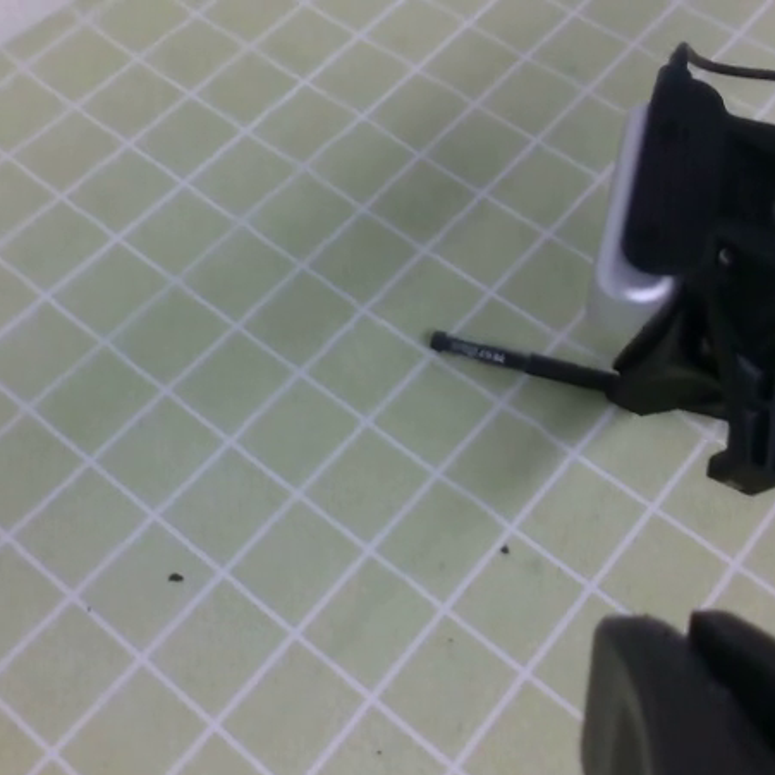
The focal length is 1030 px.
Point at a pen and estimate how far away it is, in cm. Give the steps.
Pixel: (521, 363)
Edges: (430, 341), (614, 384)
Size in the image = √((614 - 430)² + (384 - 341)²) = 189 px
Actual size ≈ 8.5 cm
Depth = focal length · actual size / size in the image = 1030 · 8.5 / 189 = 46.3 cm
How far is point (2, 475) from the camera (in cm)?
45.2
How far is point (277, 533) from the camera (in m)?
0.442
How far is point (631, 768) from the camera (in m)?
0.096
